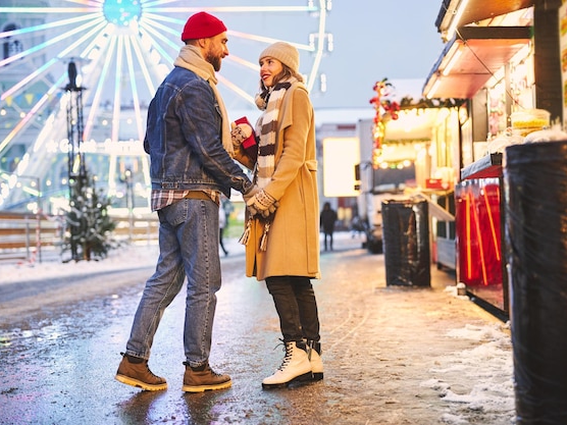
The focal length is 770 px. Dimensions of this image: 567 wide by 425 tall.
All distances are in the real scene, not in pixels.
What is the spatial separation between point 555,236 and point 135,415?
6.68 feet

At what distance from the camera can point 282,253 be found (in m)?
4.04

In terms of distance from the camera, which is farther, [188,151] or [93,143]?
[93,143]

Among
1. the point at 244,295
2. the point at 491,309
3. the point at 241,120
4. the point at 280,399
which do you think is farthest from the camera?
the point at 244,295

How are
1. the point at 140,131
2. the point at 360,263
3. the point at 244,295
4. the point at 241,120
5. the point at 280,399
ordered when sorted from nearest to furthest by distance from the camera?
the point at 280,399, the point at 241,120, the point at 244,295, the point at 360,263, the point at 140,131

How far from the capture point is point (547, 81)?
18.9 feet

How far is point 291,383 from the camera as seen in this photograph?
403cm

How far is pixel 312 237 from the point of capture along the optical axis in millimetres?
4143

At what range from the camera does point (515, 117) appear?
17.5 ft

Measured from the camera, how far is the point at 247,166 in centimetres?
458

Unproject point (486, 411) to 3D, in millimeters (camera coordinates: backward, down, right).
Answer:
(-3270, 842, 862)

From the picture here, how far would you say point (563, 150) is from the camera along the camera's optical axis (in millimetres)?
2354

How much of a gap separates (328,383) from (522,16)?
4500mm

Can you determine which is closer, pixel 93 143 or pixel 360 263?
pixel 360 263

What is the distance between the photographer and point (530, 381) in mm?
2377

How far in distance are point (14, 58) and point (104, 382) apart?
2350 cm

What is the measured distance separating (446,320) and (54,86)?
2295cm

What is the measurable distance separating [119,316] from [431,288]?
3.88m

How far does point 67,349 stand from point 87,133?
76.8ft

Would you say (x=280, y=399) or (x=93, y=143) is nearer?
(x=280, y=399)

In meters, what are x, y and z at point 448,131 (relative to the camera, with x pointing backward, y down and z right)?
(-12.55, -1.31, 2.68)

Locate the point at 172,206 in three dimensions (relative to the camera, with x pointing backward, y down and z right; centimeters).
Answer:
(-397, -3, -57)

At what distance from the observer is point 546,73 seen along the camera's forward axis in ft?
18.9
